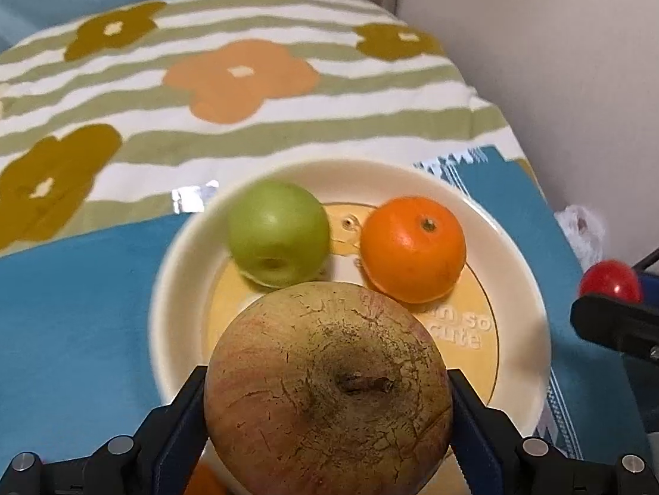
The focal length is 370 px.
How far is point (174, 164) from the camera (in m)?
0.484
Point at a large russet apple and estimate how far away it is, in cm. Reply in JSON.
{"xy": [329, 401], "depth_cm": 7.4}
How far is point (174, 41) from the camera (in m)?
0.639
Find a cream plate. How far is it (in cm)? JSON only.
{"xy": [523, 294], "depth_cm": 18.7}
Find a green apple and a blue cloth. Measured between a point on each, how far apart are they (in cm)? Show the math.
Green apple: pixel (279, 231), depth: about 16.1 cm
Blue cloth: pixel (52, 318), depth: about 17.3 cm
Gap in the image plane: about 15.0 cm
Depth gap = 17.3 - 16.1 = 1.2 cm
Distance = sqrt(gap in the image plane^2 + depth gap^2) = sqrt(15.0^2 + 1.2^2) = 15.0 cm
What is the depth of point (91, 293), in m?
0.185
